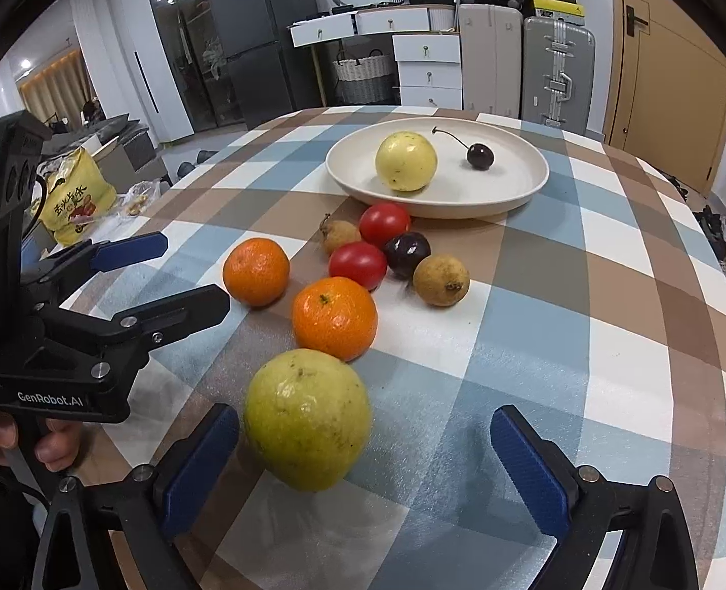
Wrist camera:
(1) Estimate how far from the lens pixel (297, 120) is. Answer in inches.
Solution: 18.8 in
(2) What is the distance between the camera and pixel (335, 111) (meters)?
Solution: 0.479 m
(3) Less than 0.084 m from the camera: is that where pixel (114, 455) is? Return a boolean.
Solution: false
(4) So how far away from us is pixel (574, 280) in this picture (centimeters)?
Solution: 16.8 cm
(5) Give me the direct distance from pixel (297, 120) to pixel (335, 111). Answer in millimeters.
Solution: 68 mm
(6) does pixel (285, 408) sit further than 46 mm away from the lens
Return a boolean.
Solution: true
